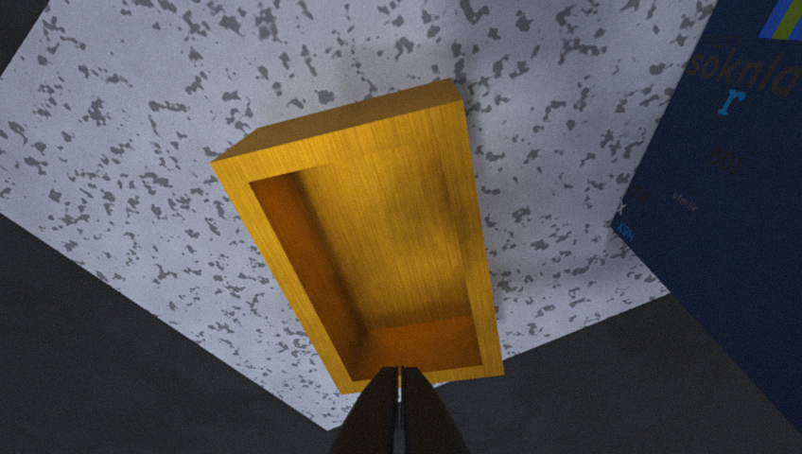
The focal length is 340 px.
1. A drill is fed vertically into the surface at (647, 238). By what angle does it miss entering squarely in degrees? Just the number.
90
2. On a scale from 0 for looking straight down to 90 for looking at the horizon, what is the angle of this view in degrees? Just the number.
32
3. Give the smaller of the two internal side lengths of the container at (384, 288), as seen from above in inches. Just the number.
2.3
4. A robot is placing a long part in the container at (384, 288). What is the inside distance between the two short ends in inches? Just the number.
4.0
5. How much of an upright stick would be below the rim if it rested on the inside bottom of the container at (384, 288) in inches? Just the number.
1.1
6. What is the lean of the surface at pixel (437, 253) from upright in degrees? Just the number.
90
